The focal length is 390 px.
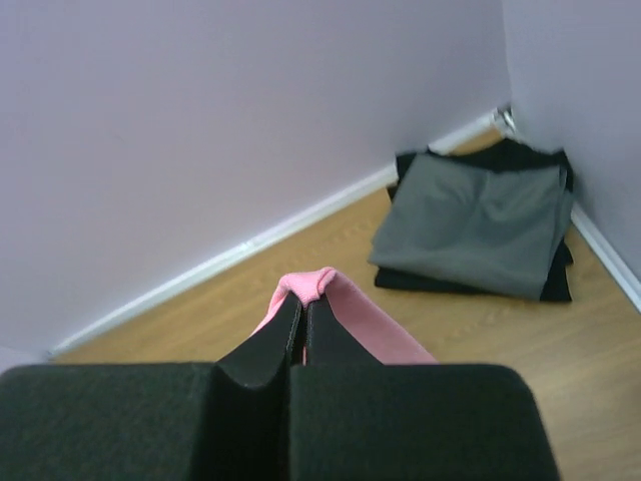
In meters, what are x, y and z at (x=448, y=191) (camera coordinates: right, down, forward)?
(0.190, -0.077, 0.598)

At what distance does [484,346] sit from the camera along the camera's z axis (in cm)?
53.0

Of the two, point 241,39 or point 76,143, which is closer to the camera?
point 241,39

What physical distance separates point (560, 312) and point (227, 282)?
570 millimetres

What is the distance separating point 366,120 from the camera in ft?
2.065

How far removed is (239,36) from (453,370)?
521 millimetres

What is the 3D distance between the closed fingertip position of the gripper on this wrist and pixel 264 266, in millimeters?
619

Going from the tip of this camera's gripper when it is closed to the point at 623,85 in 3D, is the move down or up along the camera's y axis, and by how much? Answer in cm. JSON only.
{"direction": "up", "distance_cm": 16.9}

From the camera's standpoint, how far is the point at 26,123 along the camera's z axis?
0.491 meters

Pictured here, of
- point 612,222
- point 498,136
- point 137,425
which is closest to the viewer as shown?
point 137,425

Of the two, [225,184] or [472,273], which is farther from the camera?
[225,184]

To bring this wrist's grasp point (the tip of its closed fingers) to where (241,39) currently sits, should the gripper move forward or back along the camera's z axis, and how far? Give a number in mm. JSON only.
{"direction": "forward", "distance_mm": 326}

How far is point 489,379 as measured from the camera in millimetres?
33

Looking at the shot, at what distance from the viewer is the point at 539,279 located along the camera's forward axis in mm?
479

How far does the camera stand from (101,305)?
2.824ft

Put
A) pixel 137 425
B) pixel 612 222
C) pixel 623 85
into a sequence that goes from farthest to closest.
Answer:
pixel 612 222, pixel 623 85, pixel 137 425

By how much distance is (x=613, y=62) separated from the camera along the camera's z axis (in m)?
0.369

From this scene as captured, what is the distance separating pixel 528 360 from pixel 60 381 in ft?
1.853

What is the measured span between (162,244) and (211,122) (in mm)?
295

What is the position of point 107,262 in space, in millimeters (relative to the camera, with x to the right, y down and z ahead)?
(-413, 37, 748)

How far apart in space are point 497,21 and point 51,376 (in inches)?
25.85

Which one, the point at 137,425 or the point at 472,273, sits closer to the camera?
the point at 137,425

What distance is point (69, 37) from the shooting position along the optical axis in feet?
1.399

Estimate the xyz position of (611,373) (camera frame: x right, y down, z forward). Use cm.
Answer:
(34.0, 15.4, 45.8)

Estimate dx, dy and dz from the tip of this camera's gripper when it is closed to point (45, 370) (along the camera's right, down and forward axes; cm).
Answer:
(-1.8, -0.8, -11.5)

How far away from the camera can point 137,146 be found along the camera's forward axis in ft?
1.837

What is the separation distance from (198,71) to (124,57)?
0.277 ft
